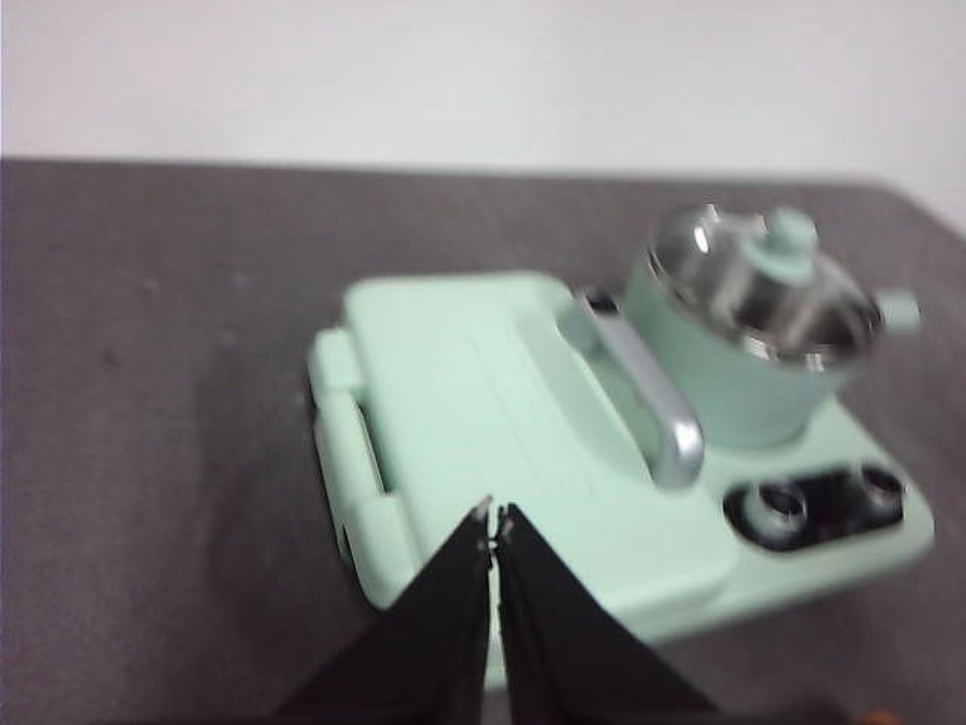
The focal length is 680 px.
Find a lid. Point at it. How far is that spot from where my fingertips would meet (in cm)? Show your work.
Where the fingertips would meet: at (499, 528), depth ~ 12.3 cm
Lid: at (752, 275), depth ~ 43.8 cm
Forward = object depth - fingertip depth = 43.8 - 12.3 = 31.5 cm
Right of the fingertips ~ 16.4 cm
Down from the fingertips ~ -8.6 cm
Distance = sqrt(forward**2 + right**2 + down**2) = sqrt(31.5**2 + 16.4**2 + (-8.6)**2) = 36.5 cm
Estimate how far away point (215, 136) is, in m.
0.666
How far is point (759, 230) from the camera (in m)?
0.449
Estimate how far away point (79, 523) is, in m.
0.378
